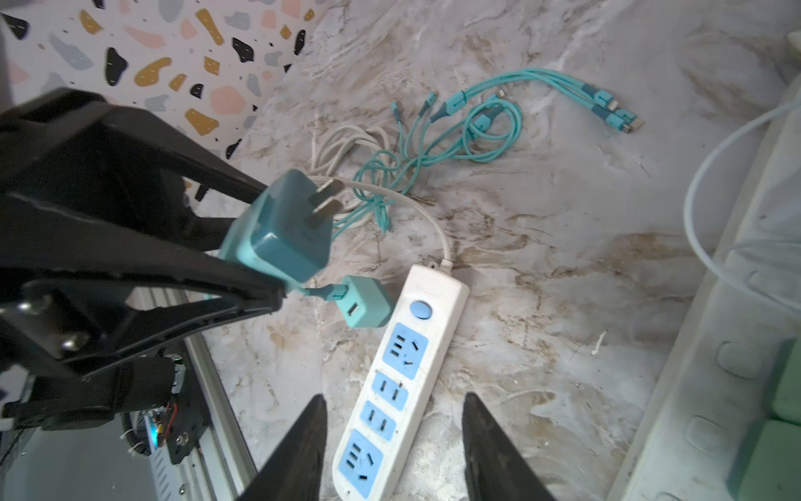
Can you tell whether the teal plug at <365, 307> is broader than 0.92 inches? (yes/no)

yes

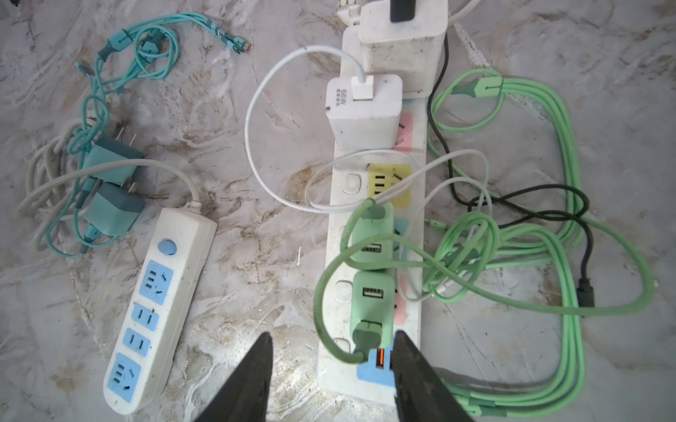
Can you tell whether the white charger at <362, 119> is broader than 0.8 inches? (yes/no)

yes

